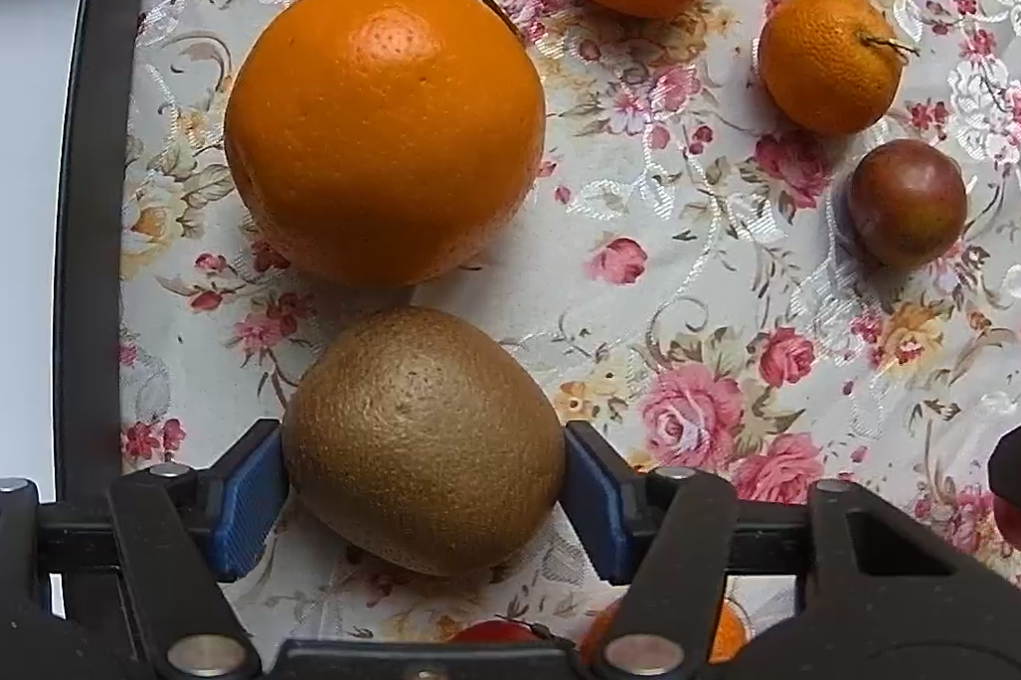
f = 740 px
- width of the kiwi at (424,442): 5.2 cm
